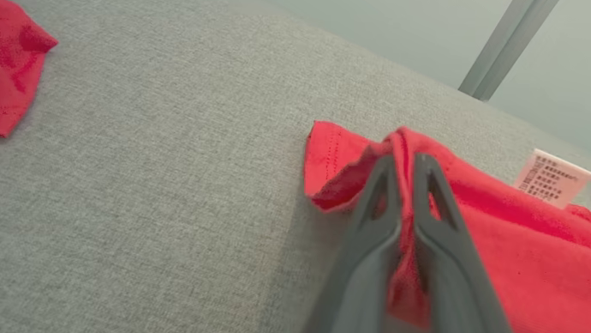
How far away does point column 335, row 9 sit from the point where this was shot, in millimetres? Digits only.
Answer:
707
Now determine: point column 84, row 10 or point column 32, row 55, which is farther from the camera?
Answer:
point column 84, row 10
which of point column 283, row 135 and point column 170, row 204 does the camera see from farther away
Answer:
point column 283, row 135
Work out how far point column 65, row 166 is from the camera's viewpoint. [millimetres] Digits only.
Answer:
214
